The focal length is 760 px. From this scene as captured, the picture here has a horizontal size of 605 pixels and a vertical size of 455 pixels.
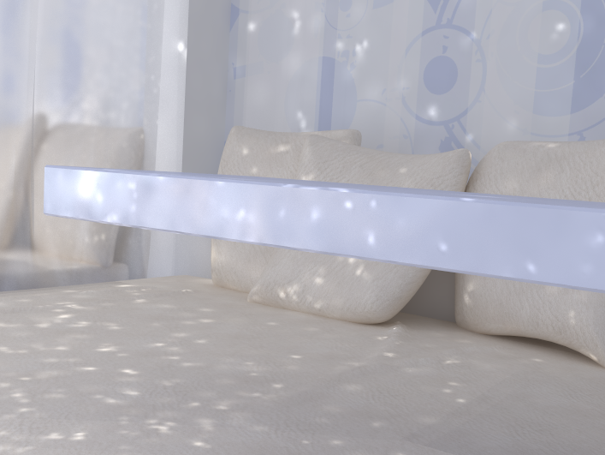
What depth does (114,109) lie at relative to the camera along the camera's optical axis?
8.06 ft

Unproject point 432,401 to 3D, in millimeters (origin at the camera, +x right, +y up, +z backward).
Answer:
(213, -285, -1223)

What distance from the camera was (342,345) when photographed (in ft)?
5.26

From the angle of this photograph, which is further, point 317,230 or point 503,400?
point 503,400

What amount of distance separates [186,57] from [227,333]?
1.23 m

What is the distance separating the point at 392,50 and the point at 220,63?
68 centimetres

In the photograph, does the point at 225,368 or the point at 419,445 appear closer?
the point at 419,445

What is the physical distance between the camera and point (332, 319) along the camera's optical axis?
74.2 inches

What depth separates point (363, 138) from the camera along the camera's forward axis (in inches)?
94.6

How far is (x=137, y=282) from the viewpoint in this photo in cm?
232

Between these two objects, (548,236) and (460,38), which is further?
(460,38)

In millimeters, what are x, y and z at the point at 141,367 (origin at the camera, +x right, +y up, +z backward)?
(-282, -245, -1345)

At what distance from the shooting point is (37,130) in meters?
2.27

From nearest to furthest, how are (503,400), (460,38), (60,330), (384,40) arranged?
(503,400) → (60,330) → (460,38) → (384,40)

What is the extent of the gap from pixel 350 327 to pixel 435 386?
1.63ft

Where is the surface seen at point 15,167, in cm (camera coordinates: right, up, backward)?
(-81, 17, -221)

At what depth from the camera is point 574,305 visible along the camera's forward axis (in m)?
1.56

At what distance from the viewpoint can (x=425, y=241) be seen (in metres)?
0.68

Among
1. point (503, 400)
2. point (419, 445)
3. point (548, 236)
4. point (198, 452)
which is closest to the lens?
point (548, 236)

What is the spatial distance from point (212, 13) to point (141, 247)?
0.84 m

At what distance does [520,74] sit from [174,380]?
134cm

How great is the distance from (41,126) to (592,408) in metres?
1.73

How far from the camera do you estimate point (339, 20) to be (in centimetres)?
245
